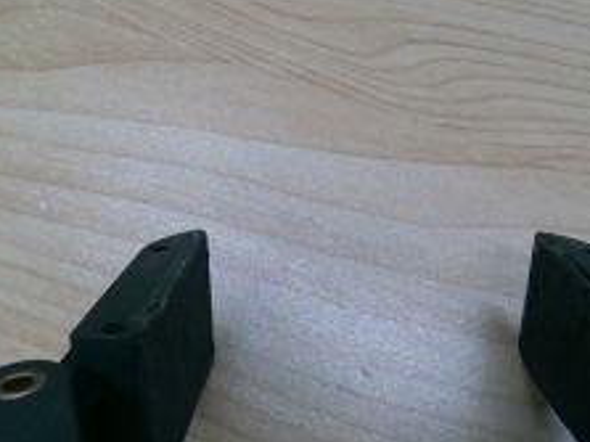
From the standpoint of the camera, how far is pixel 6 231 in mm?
122

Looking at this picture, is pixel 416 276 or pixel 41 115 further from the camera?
pixel 41 115

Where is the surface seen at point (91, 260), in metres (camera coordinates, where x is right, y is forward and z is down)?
(-0.041, 0.117, 0.008)

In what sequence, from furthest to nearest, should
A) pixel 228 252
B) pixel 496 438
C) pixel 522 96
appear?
pixel 522 96, pixel 228 252, pixel 496 438

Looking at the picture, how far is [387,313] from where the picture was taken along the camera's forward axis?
4.27 inches

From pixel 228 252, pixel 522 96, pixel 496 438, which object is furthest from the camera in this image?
pixel 522 96

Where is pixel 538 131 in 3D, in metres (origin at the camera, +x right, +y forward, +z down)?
(0.056, 0.131, -0.021)

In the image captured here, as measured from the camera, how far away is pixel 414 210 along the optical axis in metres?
0.12

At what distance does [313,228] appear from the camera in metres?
0.12

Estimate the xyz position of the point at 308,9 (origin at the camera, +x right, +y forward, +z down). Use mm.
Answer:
(4, 156, -56)

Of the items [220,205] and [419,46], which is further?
[419,46]

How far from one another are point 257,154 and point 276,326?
1.64 inches

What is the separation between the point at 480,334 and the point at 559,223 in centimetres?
3.2

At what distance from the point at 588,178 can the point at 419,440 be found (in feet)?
0.23

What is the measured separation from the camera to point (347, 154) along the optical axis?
0.13 metres

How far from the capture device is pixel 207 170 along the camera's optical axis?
12.8 centimetres

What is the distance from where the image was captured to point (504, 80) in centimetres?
14.0

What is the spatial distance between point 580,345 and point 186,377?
0.05 m

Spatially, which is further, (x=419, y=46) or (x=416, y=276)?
(x=419, y=46)

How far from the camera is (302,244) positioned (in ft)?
0.39

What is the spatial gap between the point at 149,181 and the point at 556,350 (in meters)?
0.09

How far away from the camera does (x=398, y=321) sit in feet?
0.35

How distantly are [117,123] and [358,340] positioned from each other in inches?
2.98
